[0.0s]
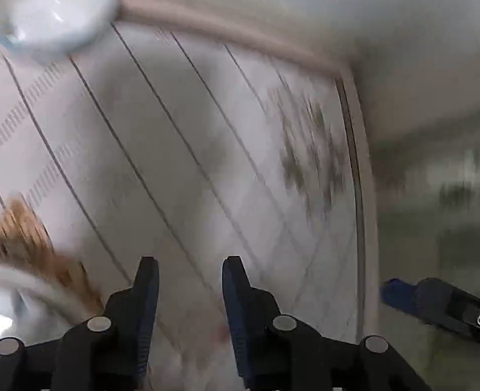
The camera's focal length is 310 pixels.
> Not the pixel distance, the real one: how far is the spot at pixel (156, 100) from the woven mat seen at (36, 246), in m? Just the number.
0.17
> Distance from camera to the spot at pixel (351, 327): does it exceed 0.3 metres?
yes
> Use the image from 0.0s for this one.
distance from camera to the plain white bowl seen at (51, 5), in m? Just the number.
0.18
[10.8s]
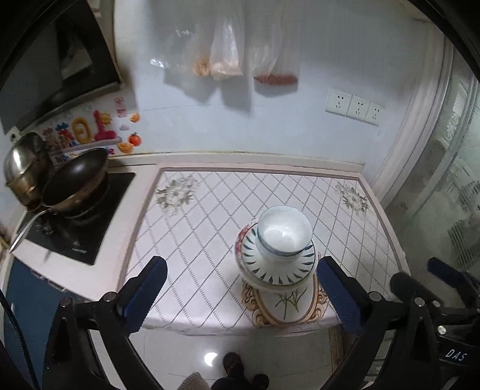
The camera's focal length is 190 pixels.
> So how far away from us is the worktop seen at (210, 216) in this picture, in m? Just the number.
0.52
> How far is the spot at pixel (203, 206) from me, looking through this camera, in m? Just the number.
0.55
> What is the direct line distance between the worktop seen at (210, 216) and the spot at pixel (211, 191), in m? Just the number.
0.10
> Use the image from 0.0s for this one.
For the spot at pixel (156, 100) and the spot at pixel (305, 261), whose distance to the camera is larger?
spot at pixel (305, 261)
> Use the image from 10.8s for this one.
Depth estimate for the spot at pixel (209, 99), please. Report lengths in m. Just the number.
0.52
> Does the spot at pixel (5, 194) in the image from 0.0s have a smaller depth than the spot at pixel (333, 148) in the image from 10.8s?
yes
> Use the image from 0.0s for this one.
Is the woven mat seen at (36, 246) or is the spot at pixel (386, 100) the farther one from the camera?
spot at pixel (386, 100)
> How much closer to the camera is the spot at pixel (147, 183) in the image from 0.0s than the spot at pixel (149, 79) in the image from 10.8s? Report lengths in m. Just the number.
0.18
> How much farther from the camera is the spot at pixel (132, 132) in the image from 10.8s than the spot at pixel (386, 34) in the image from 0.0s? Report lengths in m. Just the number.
0.18
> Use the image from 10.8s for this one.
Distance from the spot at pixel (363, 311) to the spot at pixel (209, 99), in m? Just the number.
0.62
